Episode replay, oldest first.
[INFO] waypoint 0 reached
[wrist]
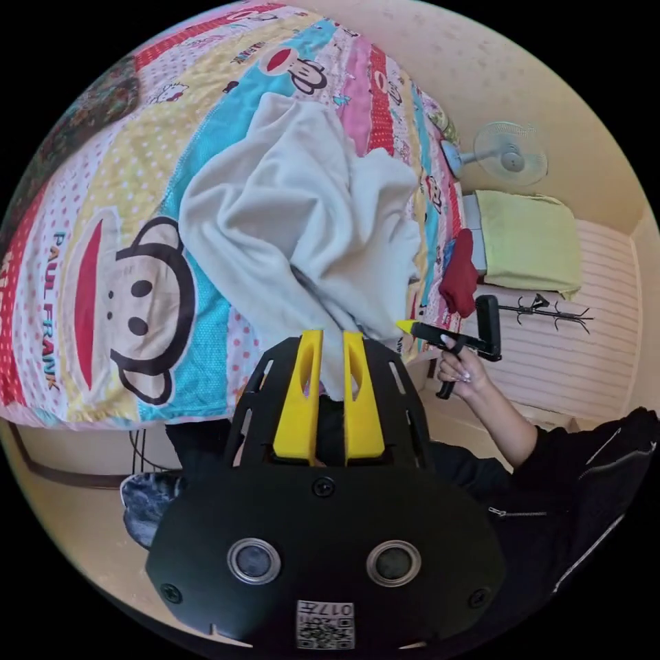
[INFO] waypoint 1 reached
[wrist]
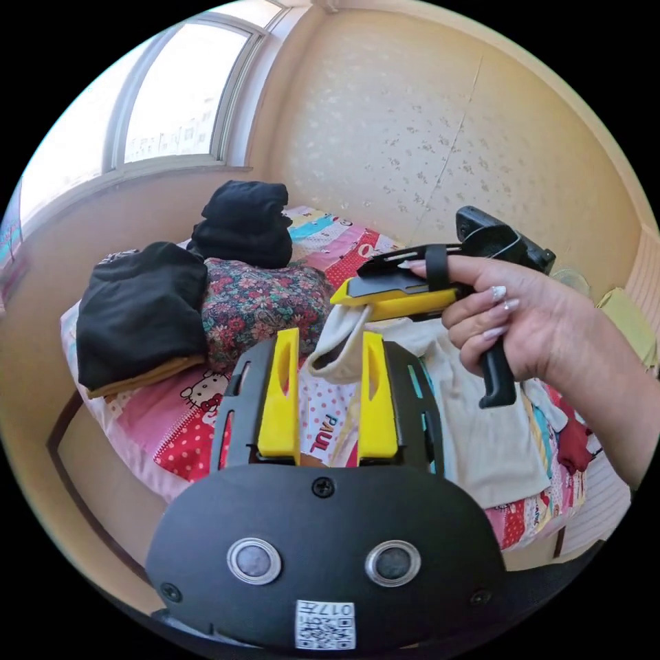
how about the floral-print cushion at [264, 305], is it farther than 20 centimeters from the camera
yes
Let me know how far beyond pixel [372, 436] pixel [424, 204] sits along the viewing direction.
With pixel [372, 436] set to zero depth, pixel [424, 204] sits at 112.5 centimeters.
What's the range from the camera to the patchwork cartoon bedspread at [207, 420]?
Along the camera's viewing axis, the patchwork cartoon bedspread at [207, 420] is 26.8 centimeters out.
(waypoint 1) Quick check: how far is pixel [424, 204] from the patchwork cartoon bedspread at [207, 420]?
A string stretched from pixel [424, 204] to the patchwork cartoon bedspread at [207, 420] would measure 174.5 centimeters.
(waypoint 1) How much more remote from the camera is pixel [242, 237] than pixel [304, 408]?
Along the optical axis, pixel [242, 237] is offset behind pixel [304, 408] by 20.1 centimeters.
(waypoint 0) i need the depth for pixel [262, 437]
Pixel [262, 437] lies at roughly 6.4 centimeters from the camera.
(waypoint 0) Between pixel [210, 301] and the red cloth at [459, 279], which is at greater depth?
Of pixel [210, 301] and the red cloth at [459, 279], the more distant from the viewpoint is the red cloth at [459, 279].
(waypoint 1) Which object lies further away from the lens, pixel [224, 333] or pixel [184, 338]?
Measured from the camera, the farther of pixel [224, 333] and pixel [184, 338] is pixel [224, 333].
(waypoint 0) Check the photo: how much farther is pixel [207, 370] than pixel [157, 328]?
The extra depth of pixel [207, 370] over pixel [157, 328] is 4.8 centimeters.
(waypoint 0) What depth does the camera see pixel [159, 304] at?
The picture puts pixel [159, 304] at a depth of 17.2 centimeters.
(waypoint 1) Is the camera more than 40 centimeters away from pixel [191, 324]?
no
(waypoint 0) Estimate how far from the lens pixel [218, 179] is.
In camera coordinates, pixel [218, 179] has a depth of 17.2 centimeters.
